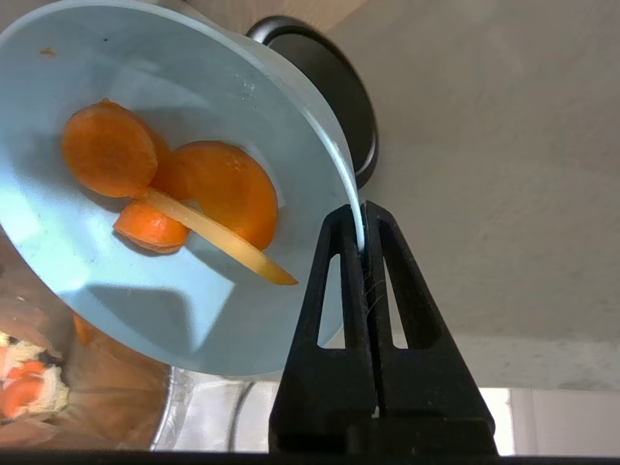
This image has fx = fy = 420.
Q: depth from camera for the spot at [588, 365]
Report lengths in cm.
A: I'd estimate 33.0 centimetres.
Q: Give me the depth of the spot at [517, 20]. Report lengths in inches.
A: 19.3 inches.
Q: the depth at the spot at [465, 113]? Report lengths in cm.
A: The camera is 50.5 centimetres from the spot at [465, 113].
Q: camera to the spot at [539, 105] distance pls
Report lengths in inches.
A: Looks like 17.2 inches.
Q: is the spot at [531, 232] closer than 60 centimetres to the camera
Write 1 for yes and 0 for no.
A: 1
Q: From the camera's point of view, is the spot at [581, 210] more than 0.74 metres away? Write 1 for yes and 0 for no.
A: 0
